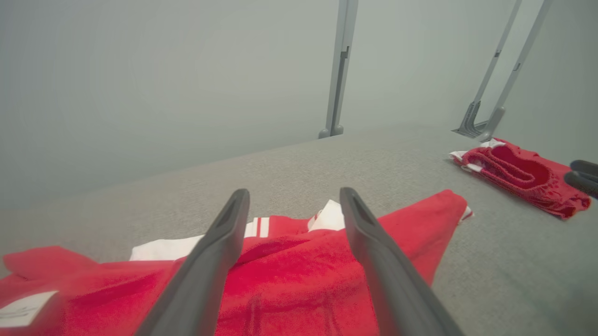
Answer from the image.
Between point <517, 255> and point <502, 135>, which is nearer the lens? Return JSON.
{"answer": "point <517, 255>"}

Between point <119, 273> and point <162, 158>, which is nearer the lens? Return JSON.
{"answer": "point <119, 273>"}

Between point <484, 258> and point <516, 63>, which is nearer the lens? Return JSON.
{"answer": "point <484, 258>"}

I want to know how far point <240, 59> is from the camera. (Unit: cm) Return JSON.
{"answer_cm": 57.4}

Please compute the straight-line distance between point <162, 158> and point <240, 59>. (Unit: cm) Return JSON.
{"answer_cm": 32.4}

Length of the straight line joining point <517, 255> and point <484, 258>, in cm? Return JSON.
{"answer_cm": 4.3}

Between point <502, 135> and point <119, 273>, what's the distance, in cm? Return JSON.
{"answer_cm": 148.2}

